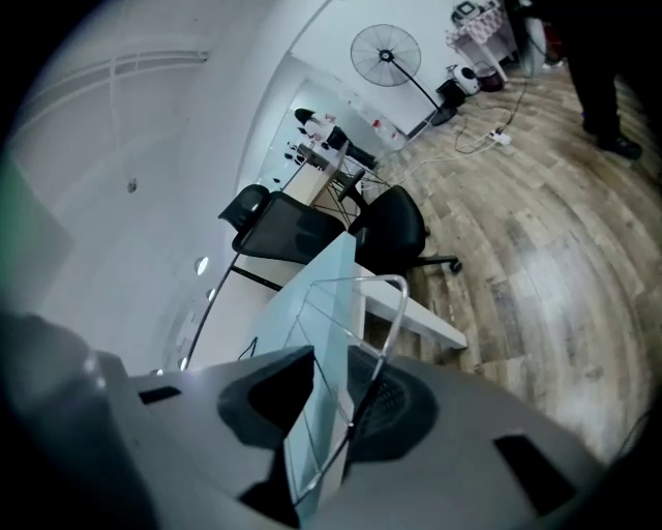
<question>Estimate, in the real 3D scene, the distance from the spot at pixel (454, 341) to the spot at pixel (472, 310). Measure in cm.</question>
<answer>25.5 centimeters.</answer>
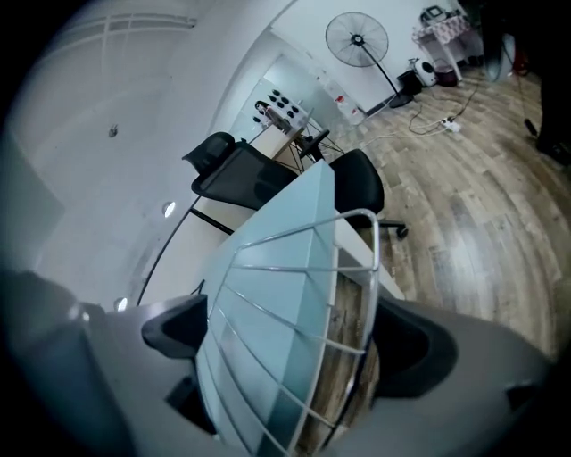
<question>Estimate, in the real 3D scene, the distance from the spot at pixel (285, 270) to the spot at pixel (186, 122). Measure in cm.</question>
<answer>371.8 centimeters.</answer>
